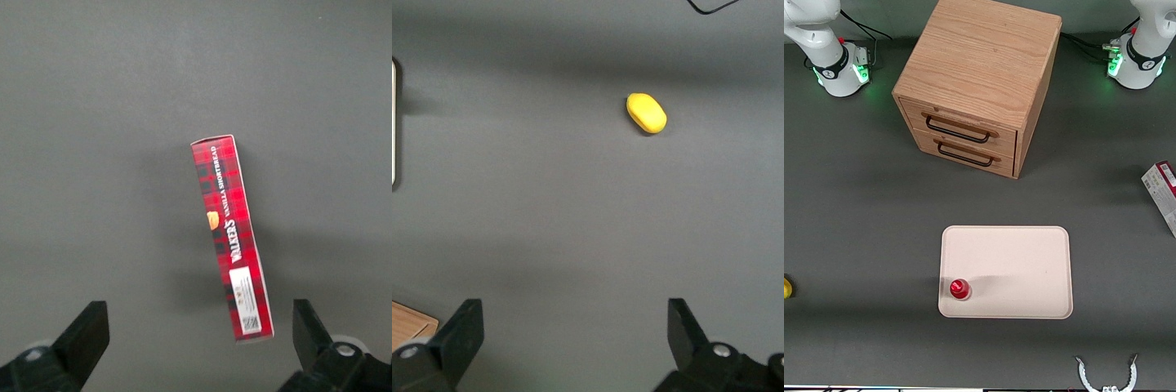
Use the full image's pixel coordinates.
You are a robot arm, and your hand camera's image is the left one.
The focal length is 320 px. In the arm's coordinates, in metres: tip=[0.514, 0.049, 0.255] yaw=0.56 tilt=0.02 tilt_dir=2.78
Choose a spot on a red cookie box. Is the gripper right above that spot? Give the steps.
Red cookie box: pixel (231, 238)
Where the gripper would land: (210, 231)
Error right in the picture ≈ 0.020 m
Error up in the picture ≈ -0.008 m
Picture right, in the arm's axes = (cos(yaw), sin(yaw)) = (cos(0.56), sin(0.56)) = (0.847, 0.531)
Picture up, in the arm's axes = (-sin(yaw), cos(yaw)) = (-0.531, 0.847)
Move = error right · picture right + error up · picture up = 0.020 · (0.847, 0.531) + (-0.008) · (-0.531, 0.847) = (0.021, 0.004) m
New position = tip + move = (0.514, 0.049) + (0.021, 0.004) = (0.535, 0.053) m
Length of the move = √(0.021² + 0.004²) = 0.021 m
Lined up (within 0.02 m)? 0.021 ≥ 0.02, so no
